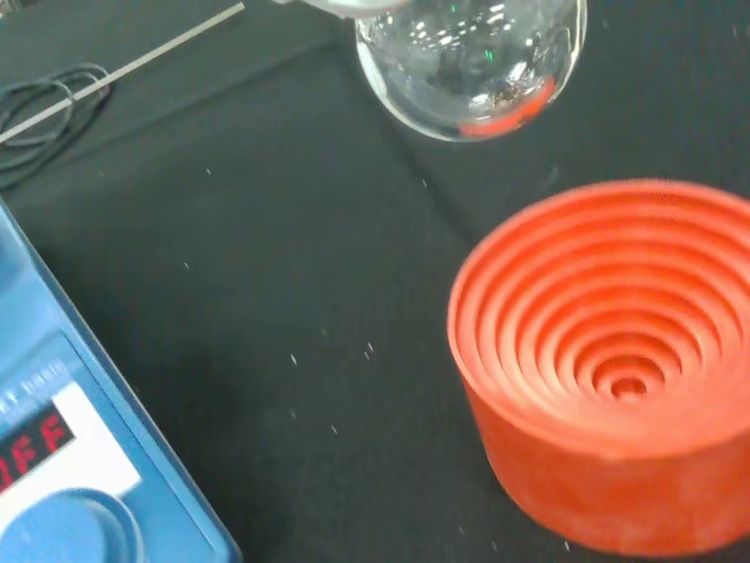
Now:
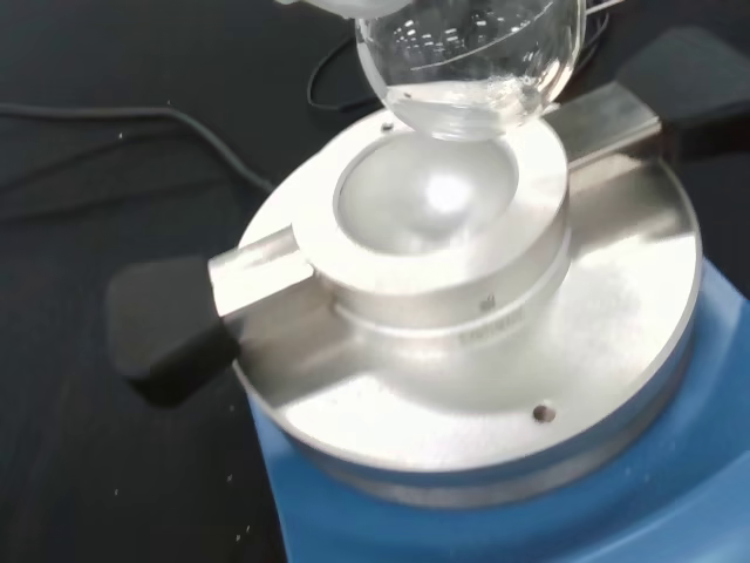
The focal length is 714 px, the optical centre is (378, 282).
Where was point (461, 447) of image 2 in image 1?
out of view
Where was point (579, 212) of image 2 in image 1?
out of view
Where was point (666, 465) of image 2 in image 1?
out of view
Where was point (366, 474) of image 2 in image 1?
out of view
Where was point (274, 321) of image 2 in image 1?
out of view
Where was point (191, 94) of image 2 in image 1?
out of view
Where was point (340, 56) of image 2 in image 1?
out of view
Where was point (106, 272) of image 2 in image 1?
out of view
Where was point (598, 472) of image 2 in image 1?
out of view
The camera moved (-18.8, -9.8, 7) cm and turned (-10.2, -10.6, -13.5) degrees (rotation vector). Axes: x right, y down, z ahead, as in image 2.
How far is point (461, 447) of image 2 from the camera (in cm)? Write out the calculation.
Same point in image 1: out of view, so can't triangulate
Depth by eye ≈ 17.7 cm
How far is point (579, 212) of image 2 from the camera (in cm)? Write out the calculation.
Same point in image 1: out of view, so can't triangulate
Depth by eye ≈ 20.9 cm
